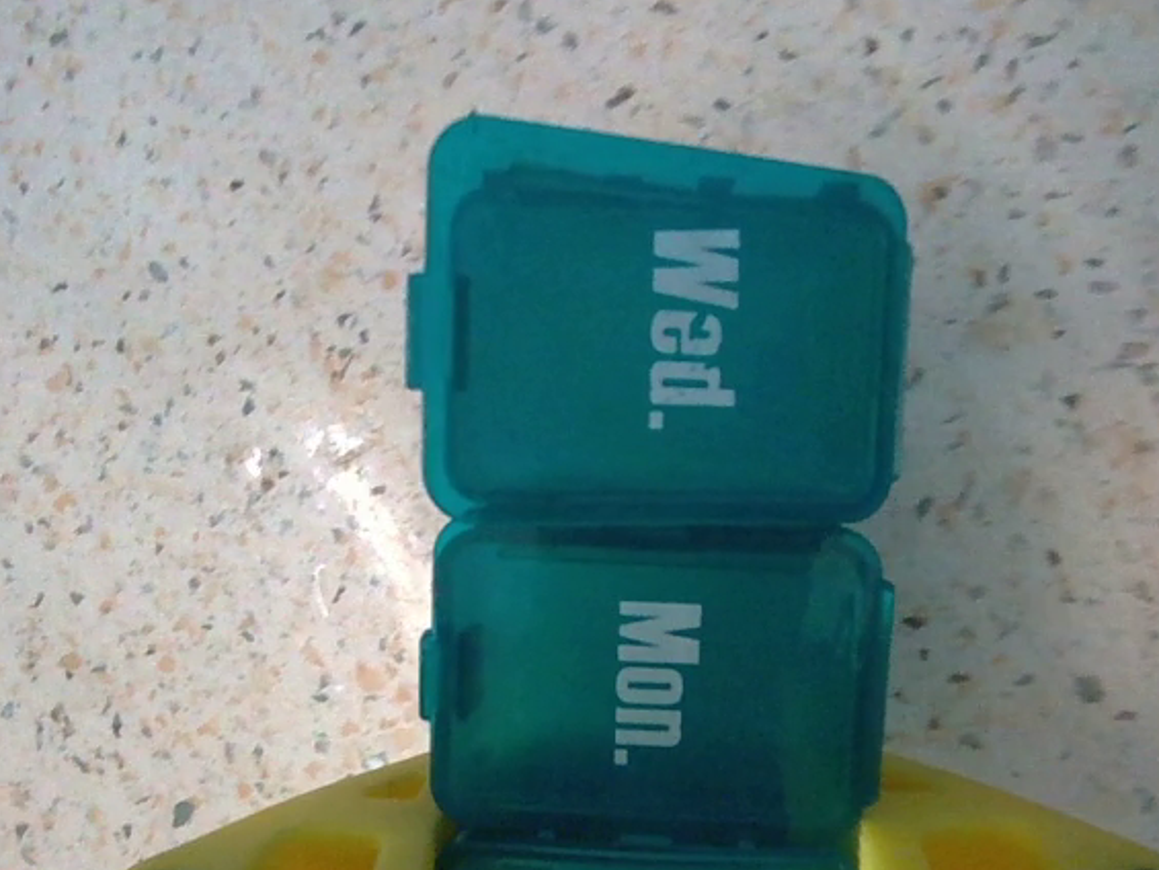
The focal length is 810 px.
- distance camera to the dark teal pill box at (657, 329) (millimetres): 65
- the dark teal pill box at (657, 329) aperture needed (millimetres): 41
